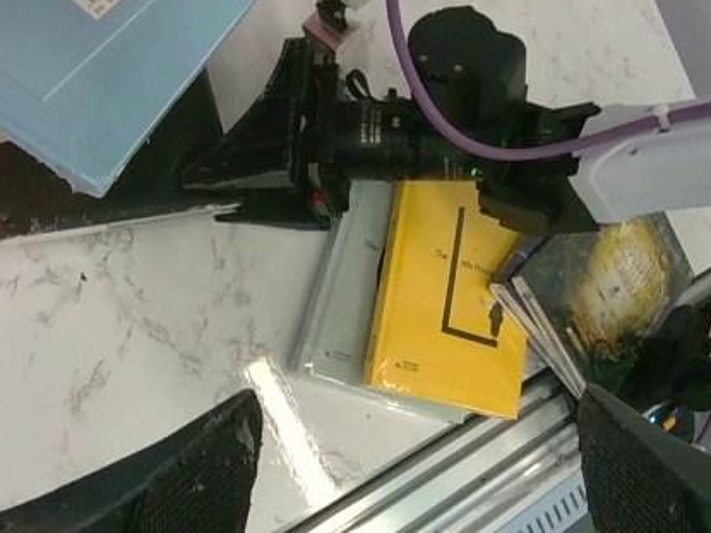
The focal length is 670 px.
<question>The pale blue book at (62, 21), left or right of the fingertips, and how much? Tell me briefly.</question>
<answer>For the pale blue book at (62, 21): 143 mm to the left.</answer>
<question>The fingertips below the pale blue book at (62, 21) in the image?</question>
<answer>Yes.</answer>
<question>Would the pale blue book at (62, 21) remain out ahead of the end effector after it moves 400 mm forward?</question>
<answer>no</answer>
